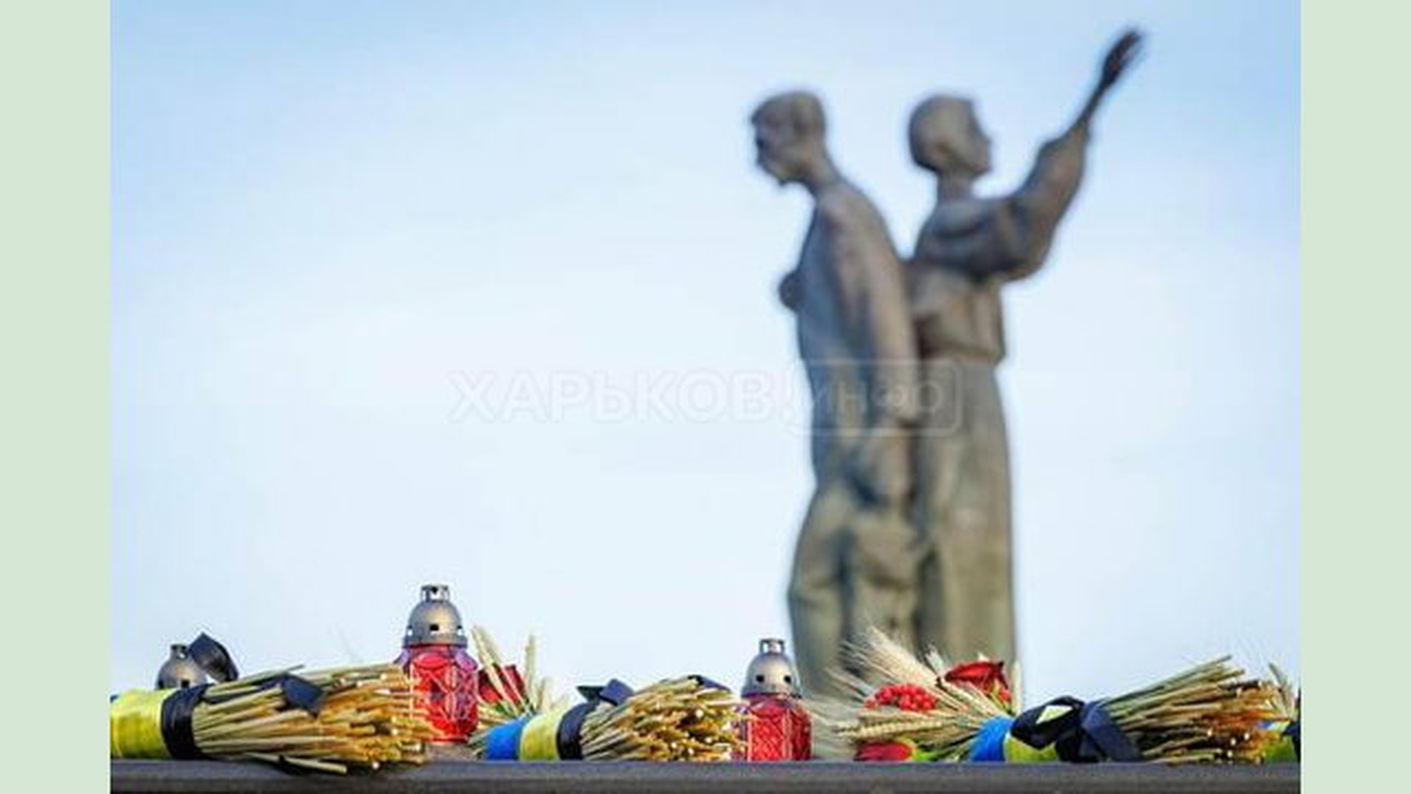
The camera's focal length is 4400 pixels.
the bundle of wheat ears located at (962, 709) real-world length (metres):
0.4
